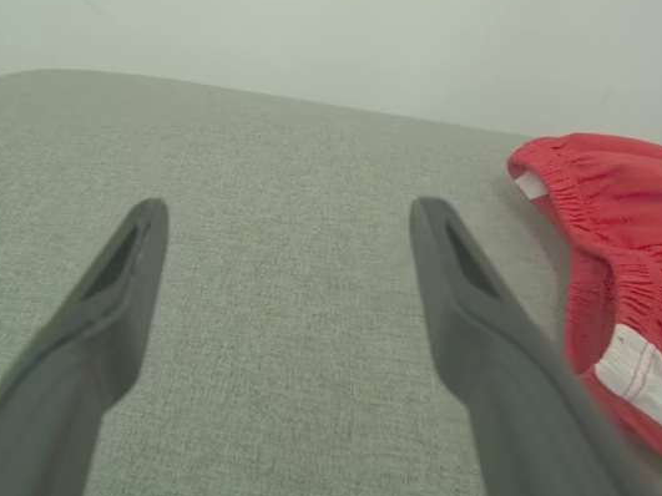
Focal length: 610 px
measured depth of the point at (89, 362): 3.0 in
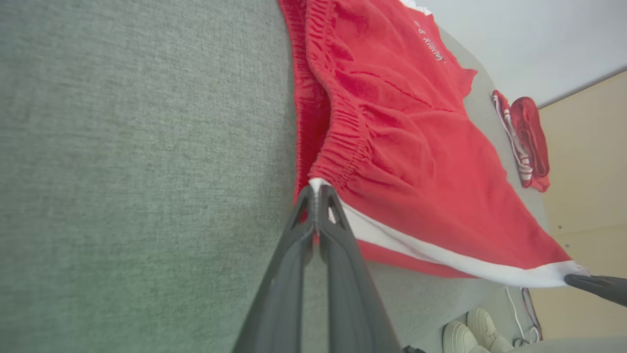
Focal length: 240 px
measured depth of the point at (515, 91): 39.0 in
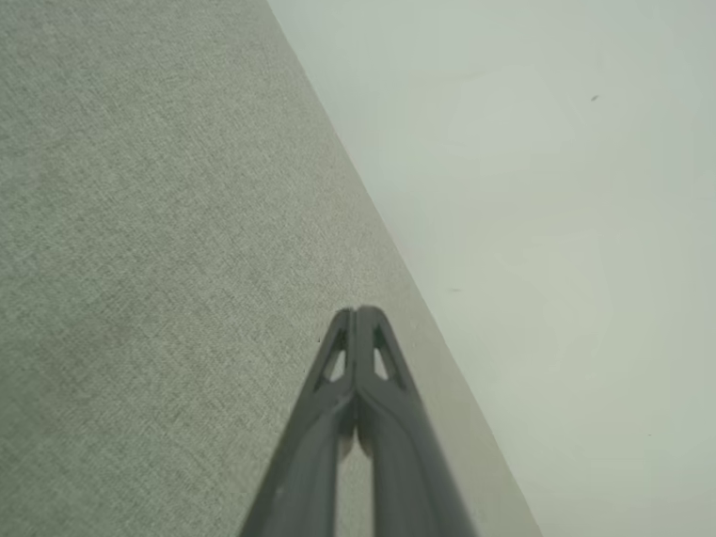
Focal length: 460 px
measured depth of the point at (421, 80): 22.7 in
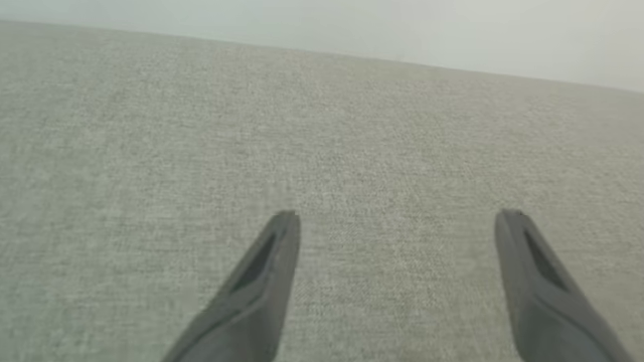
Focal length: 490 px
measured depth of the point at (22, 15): 18.3 in
